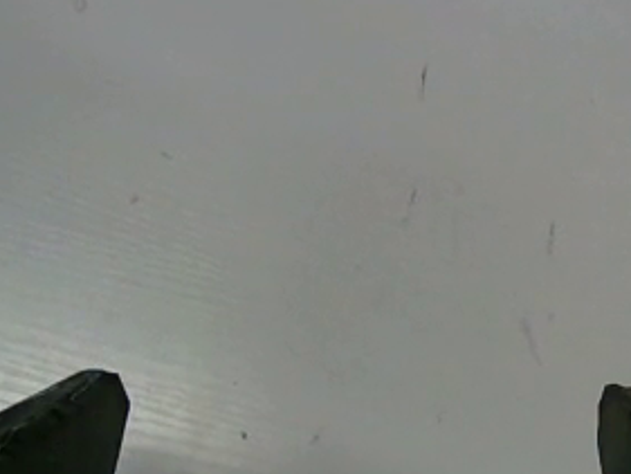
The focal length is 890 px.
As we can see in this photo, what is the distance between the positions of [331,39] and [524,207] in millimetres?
109

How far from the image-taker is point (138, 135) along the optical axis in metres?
0.355

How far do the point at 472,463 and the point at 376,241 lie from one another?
0.321 feet

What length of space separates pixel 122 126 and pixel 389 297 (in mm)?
124

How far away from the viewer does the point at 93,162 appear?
1.143 feet

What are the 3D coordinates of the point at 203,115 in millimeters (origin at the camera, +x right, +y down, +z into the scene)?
(-44, -48, 362)

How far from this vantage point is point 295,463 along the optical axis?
33.2cm

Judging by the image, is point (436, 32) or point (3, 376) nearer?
point (3, 376)

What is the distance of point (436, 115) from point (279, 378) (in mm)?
132

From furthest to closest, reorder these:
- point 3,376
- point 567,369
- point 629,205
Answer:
point 629,205 → point 567,369 → point 3,376

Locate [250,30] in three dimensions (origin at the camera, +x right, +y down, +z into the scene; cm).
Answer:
(-2.6, -8.5, 37.5)

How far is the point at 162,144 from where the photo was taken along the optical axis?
35.5 centimetres

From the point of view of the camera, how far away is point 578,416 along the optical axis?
0.358m

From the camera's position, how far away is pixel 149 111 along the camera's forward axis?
35.8 centimetres

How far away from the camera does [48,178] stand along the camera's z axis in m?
0.344

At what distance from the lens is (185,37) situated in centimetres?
36.9

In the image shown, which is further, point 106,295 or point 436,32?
point 436,32

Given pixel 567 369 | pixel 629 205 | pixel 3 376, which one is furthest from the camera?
pixel 629 205

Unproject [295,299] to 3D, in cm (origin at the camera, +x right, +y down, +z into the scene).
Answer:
(-0.7, 2.5, 34.9)

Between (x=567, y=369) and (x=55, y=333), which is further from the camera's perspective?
(x=567, y=369)

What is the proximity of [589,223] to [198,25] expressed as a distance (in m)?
0.186

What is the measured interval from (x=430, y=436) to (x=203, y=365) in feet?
0.306

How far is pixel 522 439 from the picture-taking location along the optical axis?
0.351m
